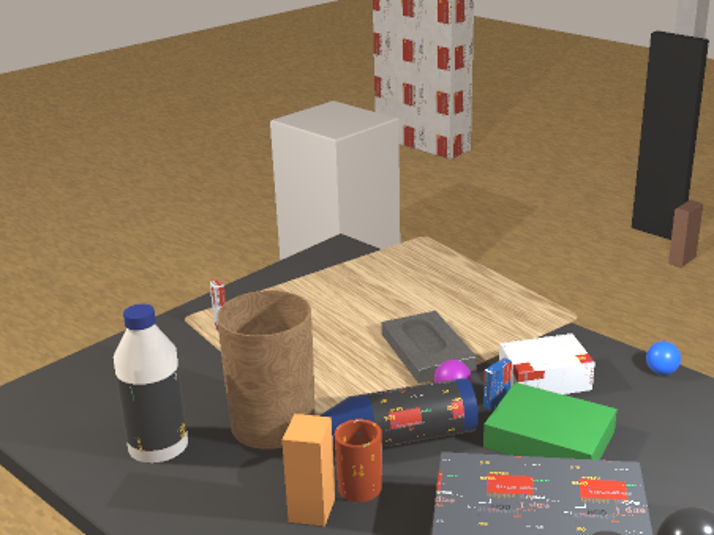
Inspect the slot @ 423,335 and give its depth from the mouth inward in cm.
0.8
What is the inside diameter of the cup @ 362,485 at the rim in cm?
3.8
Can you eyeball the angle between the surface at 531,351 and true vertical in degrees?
90
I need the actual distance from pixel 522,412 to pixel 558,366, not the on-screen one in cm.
9.1
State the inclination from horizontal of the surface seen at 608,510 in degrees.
0
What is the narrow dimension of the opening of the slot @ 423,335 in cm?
3.8
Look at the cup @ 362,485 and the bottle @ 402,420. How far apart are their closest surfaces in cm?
1.7
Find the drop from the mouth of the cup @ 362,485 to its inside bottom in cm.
5.9
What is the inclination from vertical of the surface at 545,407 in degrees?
90
